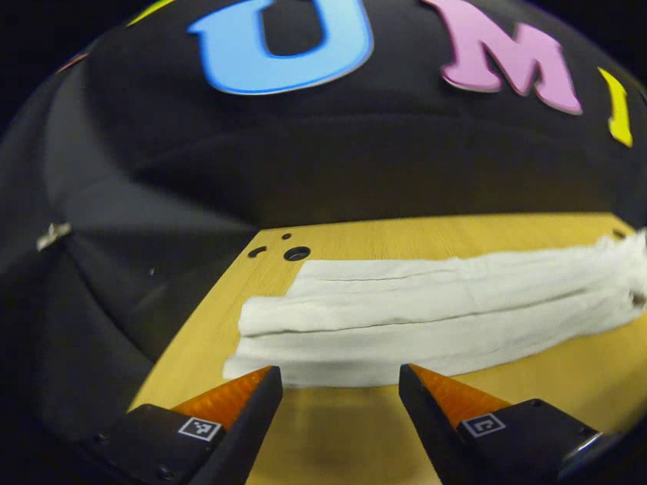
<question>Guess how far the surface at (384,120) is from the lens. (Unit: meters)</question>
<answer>Around 0.372m.</answer>
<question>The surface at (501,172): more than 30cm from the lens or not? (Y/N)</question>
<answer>Y</answer>
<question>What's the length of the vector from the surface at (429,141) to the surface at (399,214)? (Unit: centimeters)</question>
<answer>~19.6cm</answer>
